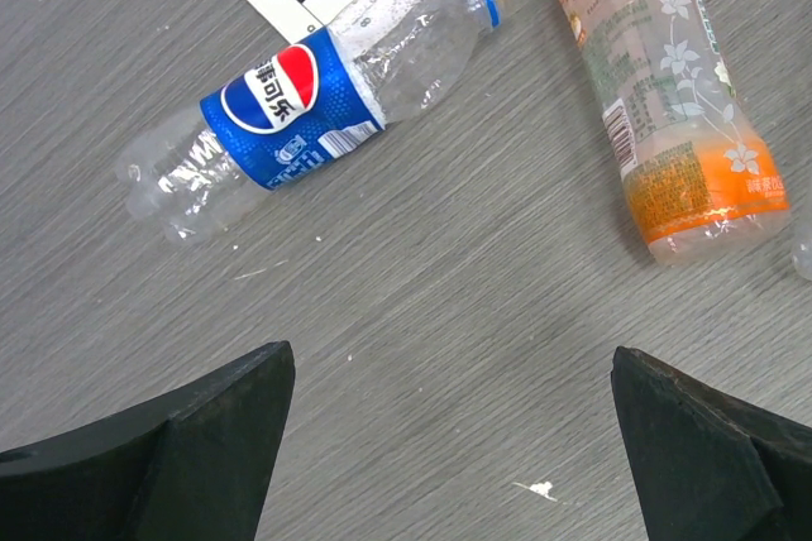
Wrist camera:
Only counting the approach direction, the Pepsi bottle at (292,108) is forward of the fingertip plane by 162 mm.
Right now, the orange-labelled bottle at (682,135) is 144 mm from the gripper tips.
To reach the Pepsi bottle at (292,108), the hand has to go left.
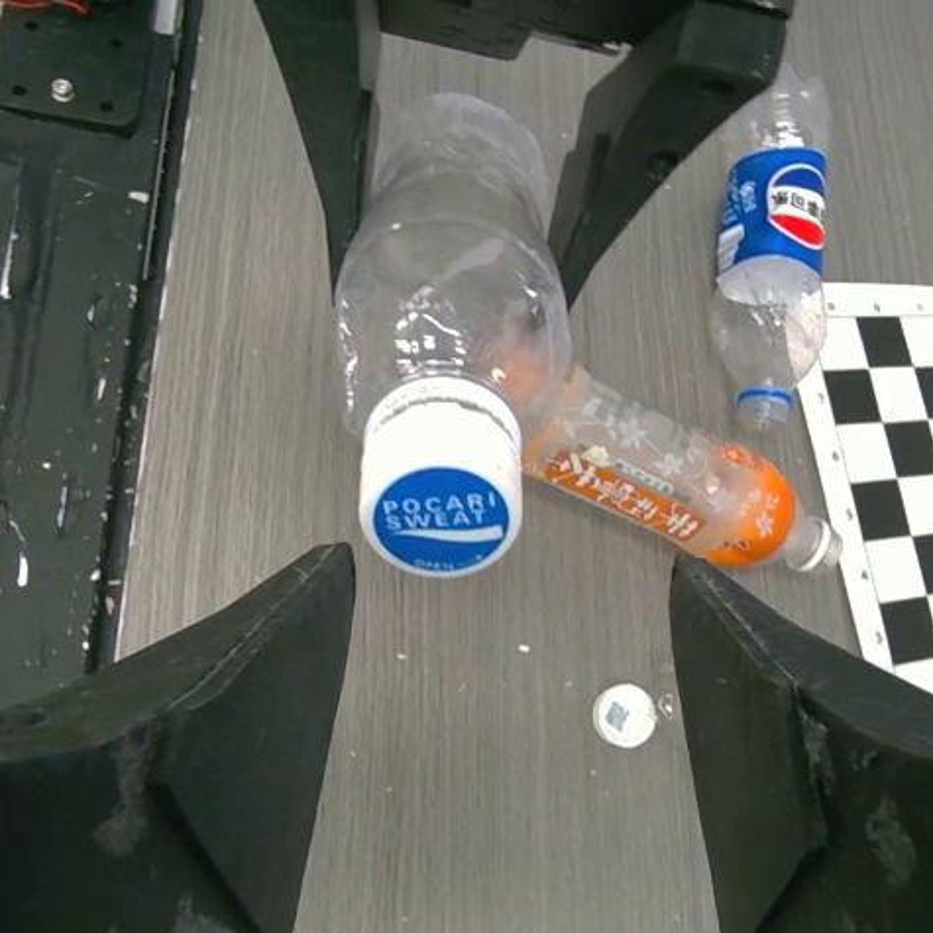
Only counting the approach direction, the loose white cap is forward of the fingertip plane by 99 mm.
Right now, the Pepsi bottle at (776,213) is 404 mm from the gripper tips.
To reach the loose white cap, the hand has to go right.
